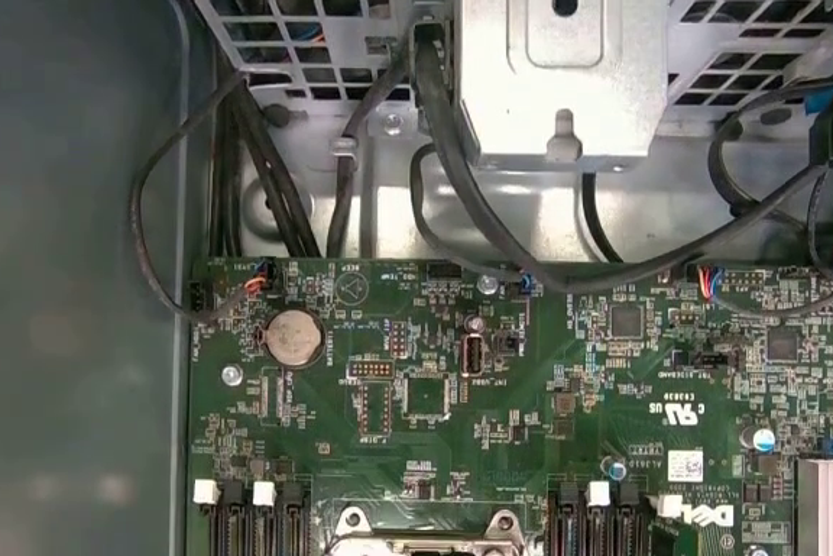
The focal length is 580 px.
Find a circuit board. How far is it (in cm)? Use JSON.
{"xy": [433, 397], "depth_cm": 21.3}
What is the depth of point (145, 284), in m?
0.18
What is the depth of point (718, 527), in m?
0.21
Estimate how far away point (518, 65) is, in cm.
13.2
